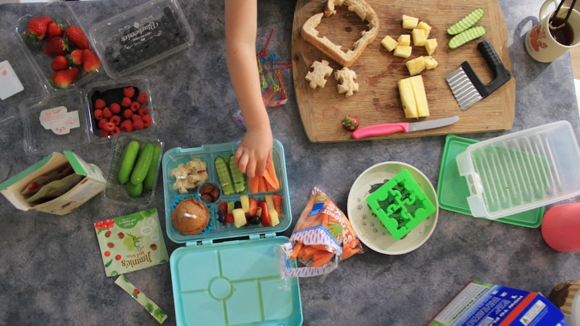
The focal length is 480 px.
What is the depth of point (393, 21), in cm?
97.0
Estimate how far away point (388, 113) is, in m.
0.95
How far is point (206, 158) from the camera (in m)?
0.94
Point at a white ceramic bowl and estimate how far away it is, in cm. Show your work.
Location: (374, 224)
Opposite edges: (369, 167), (406, 253)
Apparent span = √((406 - 369)² + (253 - 167)²) = 94 px
Real span ≈ 18.1 cm
Depth = focal length × real span / apparent span = 480 × 18.1 / 94 = 92.4 cm
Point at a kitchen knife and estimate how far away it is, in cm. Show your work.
Location: (402, 128)
Opposite edges: (352, 133), (457, 119)
Apparent span = √((457 - 352)² + (133 - 119)²) = 106 px
Real span ≈ 20.6 cm
Depth = focal length × real span / apparent span = 480 × 20.6 / 106 = 93.3 cm
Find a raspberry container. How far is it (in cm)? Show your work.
Location: (118, 97)
Opposite edges: (86, 113), (151, 101)
Apparent span = √((151 - 86)² + (113 - 101)²) = 66 px
Real span ≈ 13.1 cm
Depth = focal length × real span / apparent span = 480 × 13.1 / 66 = 95.3 cm
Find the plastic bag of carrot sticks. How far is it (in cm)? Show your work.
Location: (318, 239)
Opposite edges: (293, 276), (338, 208)
Apparent span = √((338 - 293)² + (276 - 208)²) = 82 px
Real span ≈ 14.6 cm
Depth = focal length × real span / apparent span = 480 × 14.6 / 82 = 85.5 cm
